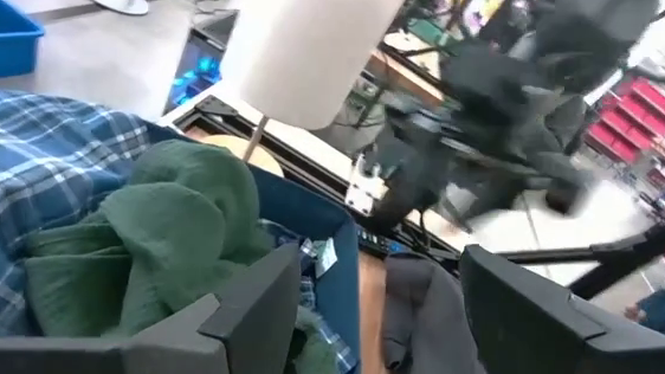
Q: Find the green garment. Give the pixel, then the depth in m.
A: (170, 229), 0.27 m
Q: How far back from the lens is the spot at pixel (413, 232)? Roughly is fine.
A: In this image, the depth of the spot at pixel (413, 232) is roughly 0.70 m.
